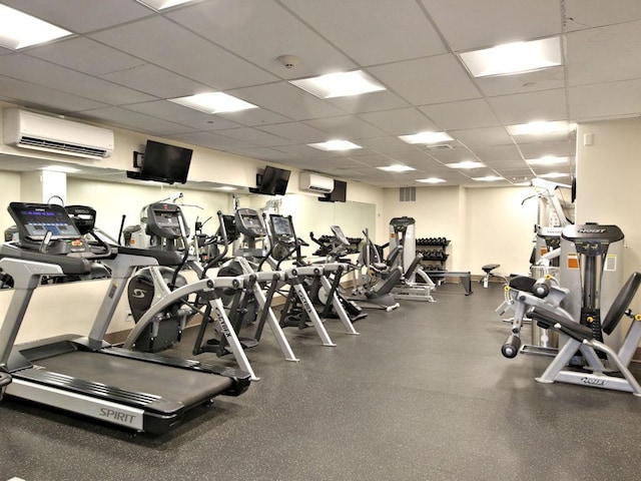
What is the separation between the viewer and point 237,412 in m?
3.21

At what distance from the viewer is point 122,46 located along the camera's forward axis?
2875mm

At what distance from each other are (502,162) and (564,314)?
4.10 metres

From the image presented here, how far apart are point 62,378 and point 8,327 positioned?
0.51m

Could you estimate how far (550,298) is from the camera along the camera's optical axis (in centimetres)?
412

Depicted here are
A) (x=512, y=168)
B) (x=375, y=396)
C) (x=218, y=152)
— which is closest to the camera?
(x=375, y=396)

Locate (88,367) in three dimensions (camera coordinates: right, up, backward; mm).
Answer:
(-1777, -971, -3484)

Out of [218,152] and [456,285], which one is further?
[456,285]

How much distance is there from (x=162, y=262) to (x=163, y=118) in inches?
66.0

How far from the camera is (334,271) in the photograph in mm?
5734

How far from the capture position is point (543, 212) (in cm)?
686

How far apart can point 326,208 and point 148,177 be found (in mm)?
4888

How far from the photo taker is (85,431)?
2.87m

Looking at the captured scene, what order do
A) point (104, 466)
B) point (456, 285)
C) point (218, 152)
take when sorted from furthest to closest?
point (456, 285), point (218, 152), point (104, 466)

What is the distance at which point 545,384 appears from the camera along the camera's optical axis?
389 cm

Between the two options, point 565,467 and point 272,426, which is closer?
point 565,467

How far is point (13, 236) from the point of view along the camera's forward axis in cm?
451

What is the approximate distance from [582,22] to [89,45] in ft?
9.56

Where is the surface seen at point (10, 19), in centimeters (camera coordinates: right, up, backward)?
(-180, 128, -264)

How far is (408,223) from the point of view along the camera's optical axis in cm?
926

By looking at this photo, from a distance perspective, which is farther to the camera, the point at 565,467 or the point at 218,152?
the point at 218,152

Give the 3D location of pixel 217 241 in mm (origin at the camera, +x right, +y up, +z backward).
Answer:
(-1432, -7, -6344)

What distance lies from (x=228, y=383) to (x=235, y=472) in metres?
0.86
